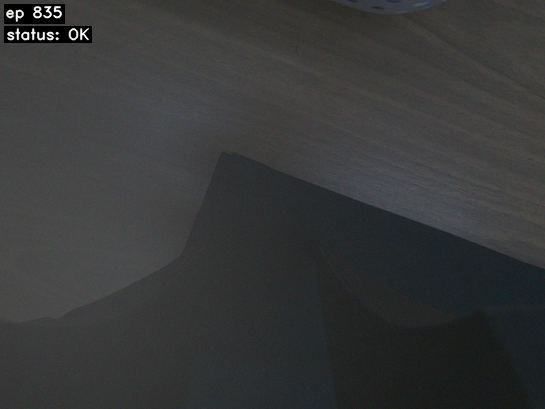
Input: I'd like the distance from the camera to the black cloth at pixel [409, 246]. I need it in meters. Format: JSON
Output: {"value_m": 0.167}
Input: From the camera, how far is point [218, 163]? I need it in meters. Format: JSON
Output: {"value_m": 0.150}
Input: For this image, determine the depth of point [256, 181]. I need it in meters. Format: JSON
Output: {"value_m": 0.153}
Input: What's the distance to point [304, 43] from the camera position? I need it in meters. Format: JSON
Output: {"value_m": 0.147}
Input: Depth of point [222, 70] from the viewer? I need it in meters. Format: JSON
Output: {"value_m": 0.145}
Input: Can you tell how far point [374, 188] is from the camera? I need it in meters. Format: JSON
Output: {"value_m": 0.163}
